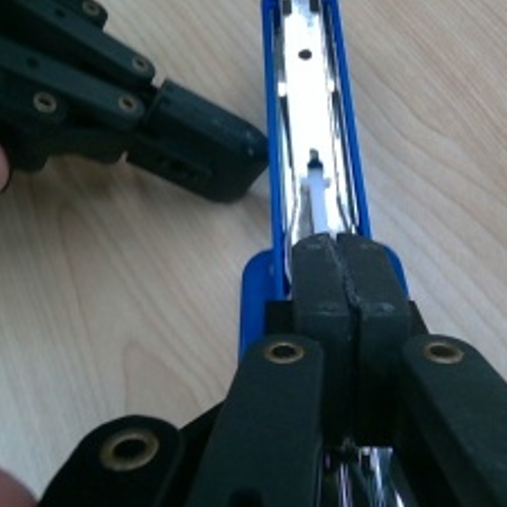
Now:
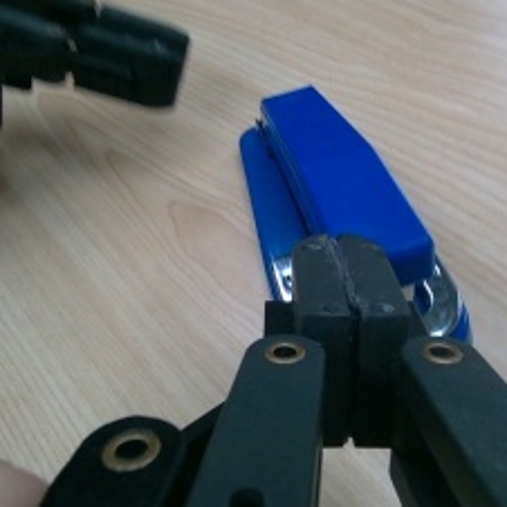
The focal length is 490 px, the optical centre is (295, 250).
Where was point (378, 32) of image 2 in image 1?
[493, 77]
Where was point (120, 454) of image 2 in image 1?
on the gripper
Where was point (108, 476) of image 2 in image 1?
on the gripper
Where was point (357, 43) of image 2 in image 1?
[459, 93]
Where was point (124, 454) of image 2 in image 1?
on the gripper
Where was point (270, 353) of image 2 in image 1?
on the gripper
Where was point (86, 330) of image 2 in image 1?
out of view
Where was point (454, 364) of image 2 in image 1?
on the gripper
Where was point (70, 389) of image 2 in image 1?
out of view
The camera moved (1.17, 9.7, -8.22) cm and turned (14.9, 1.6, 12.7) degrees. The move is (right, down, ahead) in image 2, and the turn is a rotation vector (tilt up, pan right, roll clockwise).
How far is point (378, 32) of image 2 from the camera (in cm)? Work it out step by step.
Same point in image 1: (493, 77)
Lens distortion: small
Corrected for the turn = (493, 77) rotated by (-14.9, -1.6, -12.7) degrees = (439, 177)
Parallax in y = 177 − 32 = 145 px
Pixels from centre = 177 − 250 = -73 px
Depth = (focal length × move down − pixels from centre × move ahead) / parallax = (490 × 9.7 − (-73) × (-8.22)) / 145 = (4753 − 600.06) / 145 = 4152.94 / 145 = 28.6 cm
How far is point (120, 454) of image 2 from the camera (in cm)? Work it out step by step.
Same point in image 1: it moves with the camera, so can't triangulate
Depth ≈ 5.7 cm
